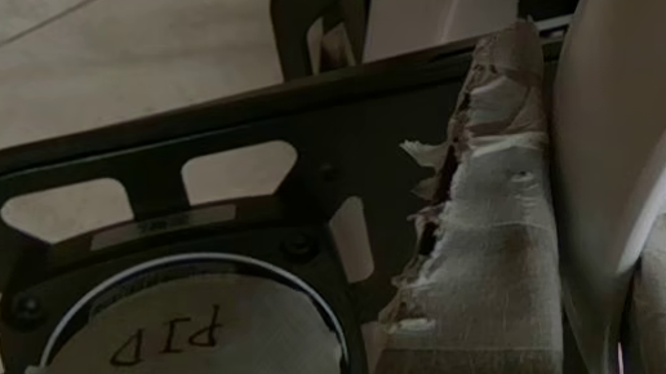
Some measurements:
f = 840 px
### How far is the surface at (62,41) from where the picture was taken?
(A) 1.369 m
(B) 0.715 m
(B)

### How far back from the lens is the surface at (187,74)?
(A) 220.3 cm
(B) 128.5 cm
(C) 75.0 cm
(C)

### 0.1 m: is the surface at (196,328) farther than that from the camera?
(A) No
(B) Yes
(B)

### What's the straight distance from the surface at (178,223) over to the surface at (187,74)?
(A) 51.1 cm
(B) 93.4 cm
(A)

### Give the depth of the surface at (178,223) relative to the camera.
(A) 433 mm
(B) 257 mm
(B)

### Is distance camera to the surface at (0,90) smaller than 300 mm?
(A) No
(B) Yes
(A)

